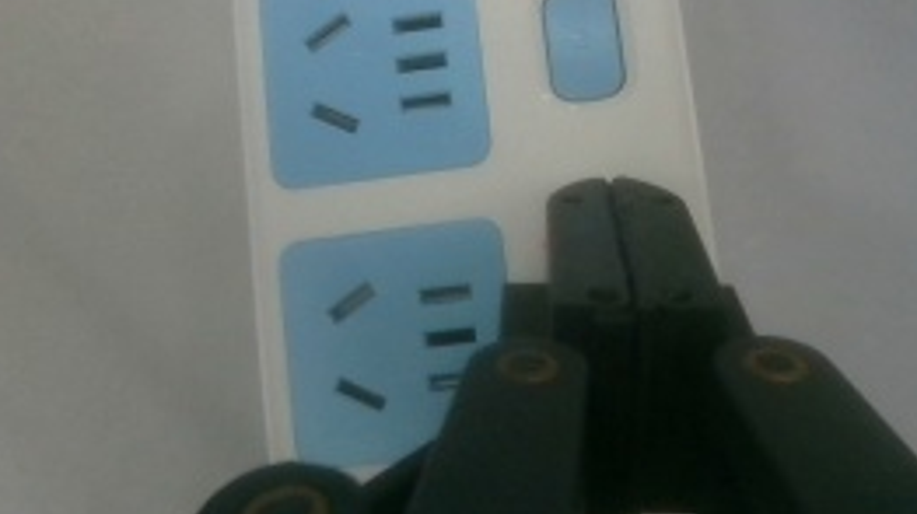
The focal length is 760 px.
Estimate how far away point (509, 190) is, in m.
0.114
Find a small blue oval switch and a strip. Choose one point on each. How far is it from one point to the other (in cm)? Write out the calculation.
Small blue oval switch: at (582, 40), depth ≈ 11.6 cm
Strip: at (467, 120), depth ≈ 11.6 cm
Gap in the image plane ≈ 2.1 cm
Depth gap = 11.6 − 11.6 = 0.0 cm
Straight-line distance = √(gap in the image plane² + depth gap²) = √(2.1² + 0.0²) = 2.1 cm
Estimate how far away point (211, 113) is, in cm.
14.8
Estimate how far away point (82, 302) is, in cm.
14.6
